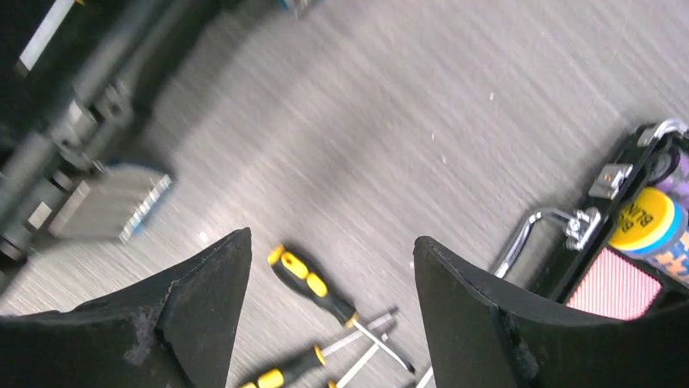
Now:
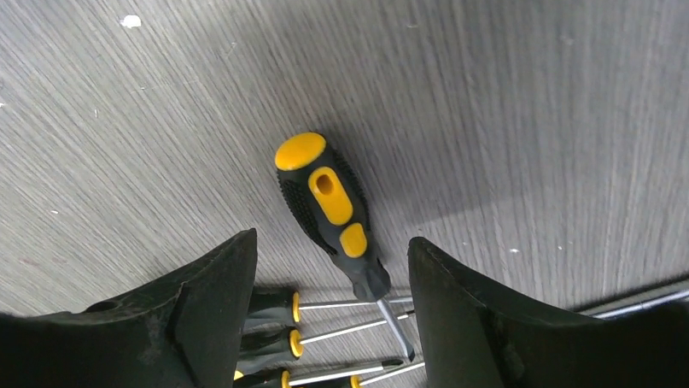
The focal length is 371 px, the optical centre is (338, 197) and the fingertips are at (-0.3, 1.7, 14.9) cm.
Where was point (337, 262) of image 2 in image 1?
[317, 303]
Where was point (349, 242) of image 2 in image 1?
[315, 287]
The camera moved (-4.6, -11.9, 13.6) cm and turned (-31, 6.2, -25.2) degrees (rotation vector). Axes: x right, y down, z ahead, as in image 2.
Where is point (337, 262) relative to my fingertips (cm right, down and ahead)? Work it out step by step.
Same point in image 1: (317, 303)
Lens distortion: small
Without the rotation = (317, 303) rotated by (31, -6.2, 25.2) degrees = (277, 75)
Shift in y = 75 − 262 = -187 px
Pixels from centre = 75 − 197 = -122 px
Depth = (focal length × move down − pixels from centre × move ahead) / shift = (371 × (-11.9) − (-122) × 13.6) / (-187) = (-4414.9 − (-1659.2)) / (-187) = -2755.7 / (-187) = 14.7 cm
Right of the camera = (x − centre x) × depth / focal length = (337 − 338) × 14.7 / 371 = 0.0 cm
Down from the camera = (y − centre y) × depth / focal length = (262 − 197) × 14.7 / 371 = 2.6 cm
Offset = (right, down, depth) − fingertips = (0.0, 2.6, 14.7) − (-0.3, 1.7, 14.9) = (0.3, 0.9, -0.2) cm
Between the fingers? yes
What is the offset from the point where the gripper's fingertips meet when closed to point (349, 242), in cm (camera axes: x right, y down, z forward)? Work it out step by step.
Same point in image 1: (315, 287)
Lens distortion: small
Without the rotation = (315, 287) rotated by (31, -6.2, 25.2) degrees = (281, 58)
Shift in y = 58 − 242 = -184 px
Pixels from centre = 58 − 197 = -139 px
Depth = (focal length × move down − pixels from centre × move ahead) / shift = (371 × (-11.9) − (-139) × 13.6) / (-184) = (-4414.9 − (-1890.4)) / (-184) = -2524.5 / (-184) = 13.7 cm
Right of the camera = (x − centre x) × depth / focal length = (349 − 338) × 13.7 / 371 = 0.4 cm
Down from the camera = (y − centre y) × depth / focal length = (242 − 197) × 13.7 / 371 = 1.7 cm
Offset = (right, down, depth) − fingertips = (0.4, 1.7, 13.7) − (-0.3, 1.7, 14.9) = (0.7, 0.0, -1.2) cm
Between the fingers? yes
